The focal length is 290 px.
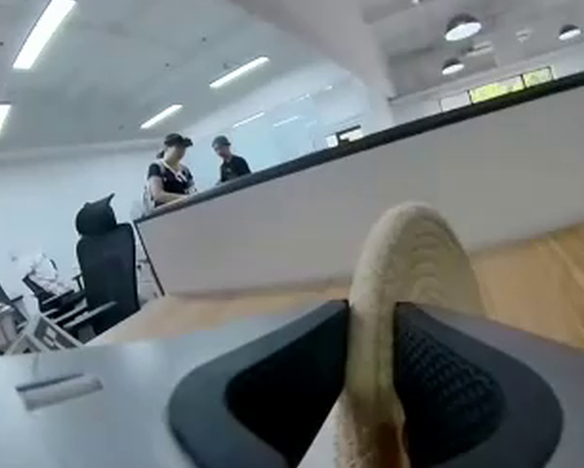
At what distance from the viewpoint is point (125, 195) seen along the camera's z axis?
6.50 meters

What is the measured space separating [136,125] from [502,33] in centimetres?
885.6

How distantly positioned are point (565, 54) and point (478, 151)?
25.058 ft

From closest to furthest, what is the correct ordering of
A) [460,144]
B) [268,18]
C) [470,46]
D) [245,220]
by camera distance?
[460,144] < [245,220] < [268,18] < [470,46]

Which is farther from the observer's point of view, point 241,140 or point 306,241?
point 241,140

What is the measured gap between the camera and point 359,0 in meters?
3.87

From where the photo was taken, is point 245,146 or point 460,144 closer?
point 460,144

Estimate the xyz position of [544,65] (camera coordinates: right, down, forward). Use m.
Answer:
(5.583, -3.655, 4.109)

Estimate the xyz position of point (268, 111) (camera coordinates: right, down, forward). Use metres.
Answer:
(-0.576, -2.477, 5.730)

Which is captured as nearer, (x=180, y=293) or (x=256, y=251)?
(x=256, y=251)

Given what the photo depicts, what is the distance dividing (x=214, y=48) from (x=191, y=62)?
0.63 m

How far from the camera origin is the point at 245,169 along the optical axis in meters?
3.04

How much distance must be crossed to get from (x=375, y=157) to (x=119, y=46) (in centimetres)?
532.5

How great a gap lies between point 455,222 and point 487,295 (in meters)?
0.18

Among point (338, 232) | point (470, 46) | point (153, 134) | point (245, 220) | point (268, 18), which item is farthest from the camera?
point (153, 134)

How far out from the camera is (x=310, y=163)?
1.874 feet

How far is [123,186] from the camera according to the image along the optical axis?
6469 mm

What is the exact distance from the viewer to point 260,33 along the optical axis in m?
4.67

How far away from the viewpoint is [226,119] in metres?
6.12

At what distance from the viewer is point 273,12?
1.79 metres

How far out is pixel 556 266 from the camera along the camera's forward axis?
0.999 ft

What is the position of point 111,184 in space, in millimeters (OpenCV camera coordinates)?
(-4036, -923, 6249)

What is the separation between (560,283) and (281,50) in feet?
20.37
